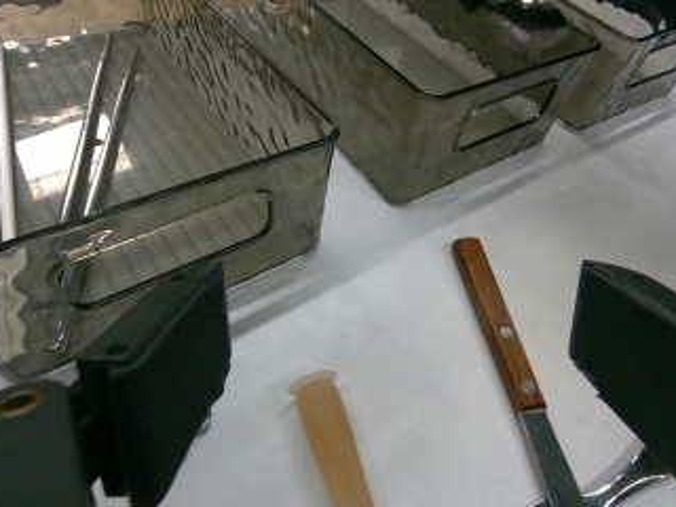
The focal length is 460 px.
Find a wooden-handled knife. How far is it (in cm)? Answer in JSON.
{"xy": [497, 322], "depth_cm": 22.6}
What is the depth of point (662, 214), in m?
0.314
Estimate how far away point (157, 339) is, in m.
0.069
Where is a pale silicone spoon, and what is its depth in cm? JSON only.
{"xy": [330, 436], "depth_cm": 17.9}
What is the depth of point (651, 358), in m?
0.077
